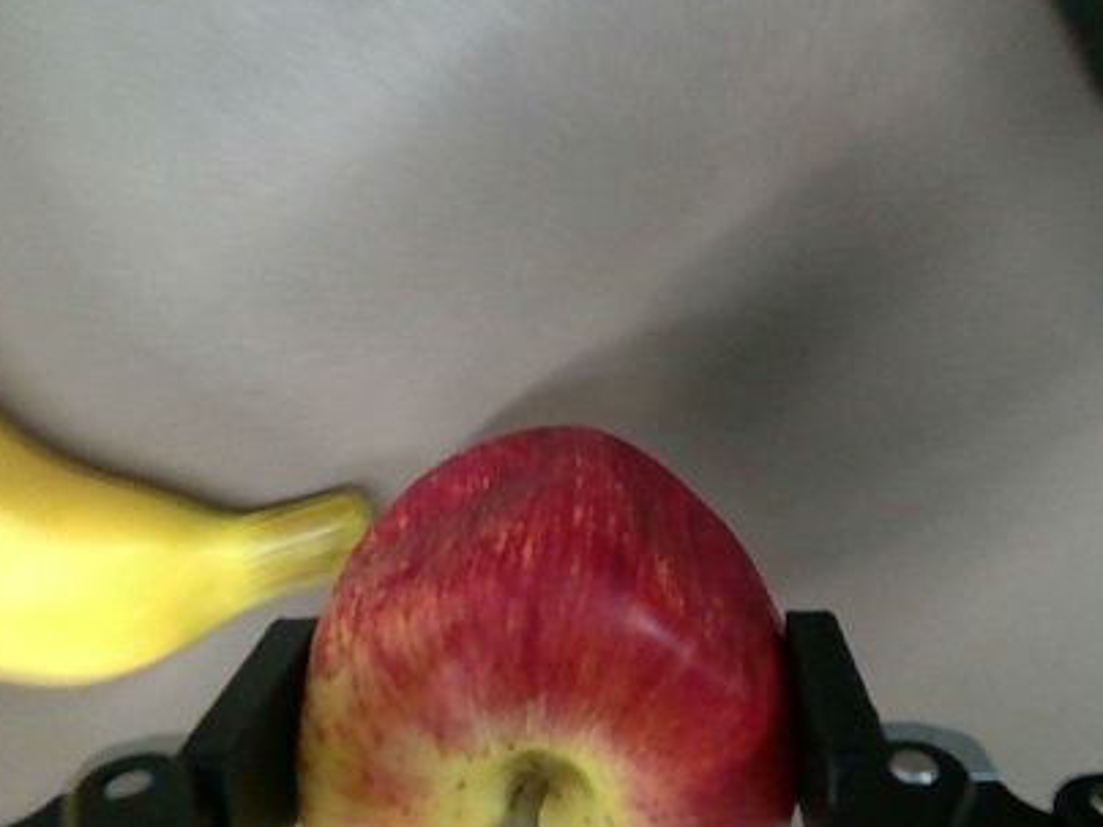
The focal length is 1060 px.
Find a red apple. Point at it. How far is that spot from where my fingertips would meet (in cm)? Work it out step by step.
Where the fingertips would meet: at (556, 660), depth ≈ 16.4 cm
Red apple: at (550, 697), depth ≈ 13.1 cm
Forward = object depth − fingertip depth = 13.1 − 16.4 = -3.3 cm
Right of the fingertips ≈ 0.1 cm
Down from the fingertips ≈ -0.8 cm
Total distance = √(forward² + right² + down²) = √((-3.3)² + 0.1² + (-0.8)²) = 3.4 cm
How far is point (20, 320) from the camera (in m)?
0.210
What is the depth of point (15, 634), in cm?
19.5
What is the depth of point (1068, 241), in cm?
21.8
